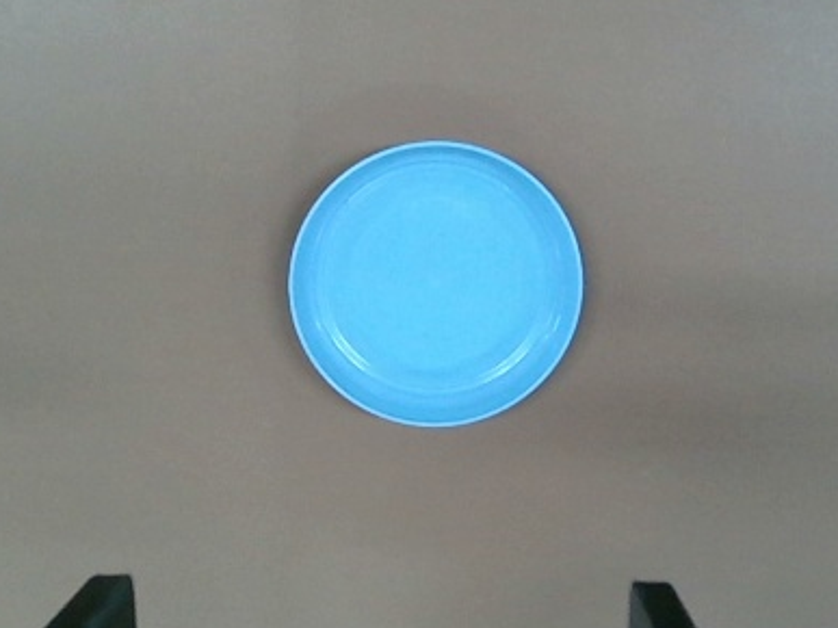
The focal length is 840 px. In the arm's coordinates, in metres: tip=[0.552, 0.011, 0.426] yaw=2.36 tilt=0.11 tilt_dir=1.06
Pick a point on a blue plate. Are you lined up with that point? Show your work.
Blue plate: pixel (436, 271)
Going straight down, the gripper lands at: (404, 243)
Offset right in the image ≈ 0.021 m
Offset up in the image ≈ -0.020 m
Image right, in the arm's axes = (cos(yaw), sin(yaw)) = (cos(2.36), sin(2.36)) = (-0.710, 0.704)
Image up, in the arm's axes = (-sin(yaw), cos(yaw)) = (-0.704, -0.710)
Move = offset right * image right + offset up * image up = 0.021 * (-0.710, 0.704) + (-0.020) * (-0.704, -0.710) = (-0.001, 0.029) m
New position = tip + move = (0.552, 0.011) + (-0.001, 0.029) = (0.551, 0.040) m
Distance to move = sqrt((-0.001)^2 + 0.029^2) = 0.029 m
Lined up (within 0.02 m)? 0.029 >= 0.02, so no
